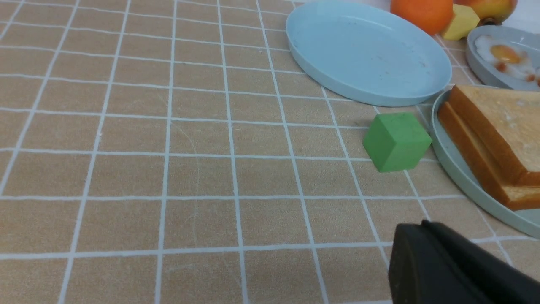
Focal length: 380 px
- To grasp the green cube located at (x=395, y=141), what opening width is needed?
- 4.7 cm
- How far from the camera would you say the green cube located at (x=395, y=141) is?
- 28.4 cm
